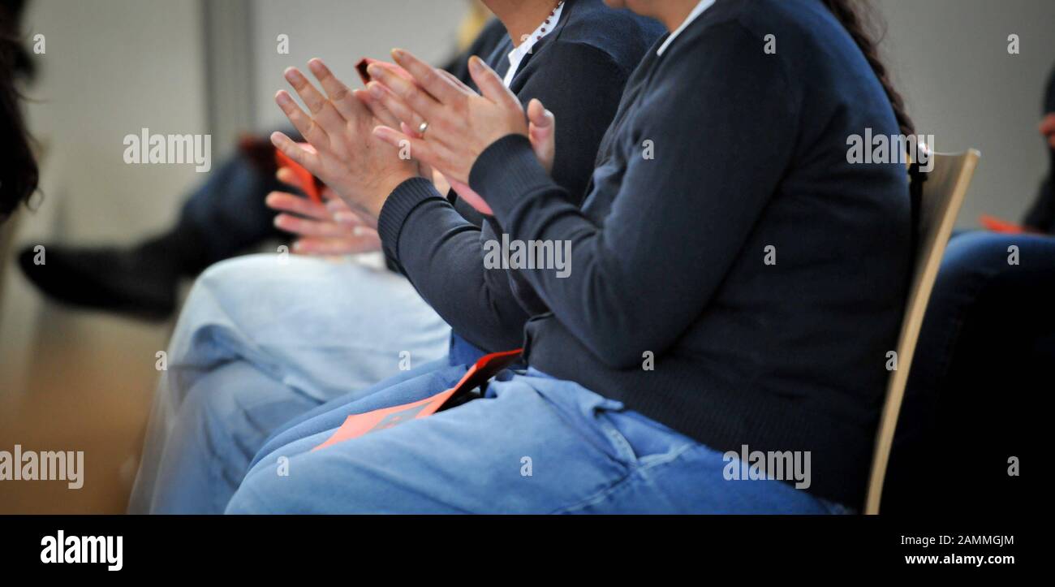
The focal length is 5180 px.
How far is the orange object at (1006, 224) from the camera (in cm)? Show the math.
Endpoints: (979, 219), (1024, 232)
Real size: about 6.0 cm
Apparent size = sqrt((1024 - 979)^2 + (232 - 219)^2) = 47 px
Distance = focal length * real size / apparent size = 5180 * 6.0 / 47 = 661.3 cm
